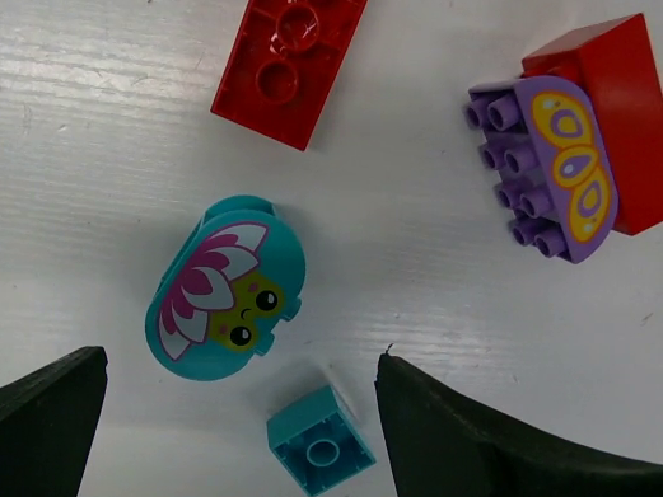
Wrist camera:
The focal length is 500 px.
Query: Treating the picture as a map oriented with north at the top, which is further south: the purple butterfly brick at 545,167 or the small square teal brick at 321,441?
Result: the small square teal brick
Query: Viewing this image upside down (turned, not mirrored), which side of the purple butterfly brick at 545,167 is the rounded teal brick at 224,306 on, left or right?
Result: right
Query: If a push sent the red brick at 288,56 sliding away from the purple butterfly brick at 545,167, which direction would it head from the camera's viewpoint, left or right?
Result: left
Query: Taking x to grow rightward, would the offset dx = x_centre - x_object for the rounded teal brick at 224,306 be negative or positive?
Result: positive
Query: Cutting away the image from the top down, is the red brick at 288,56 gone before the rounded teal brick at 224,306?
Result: yes
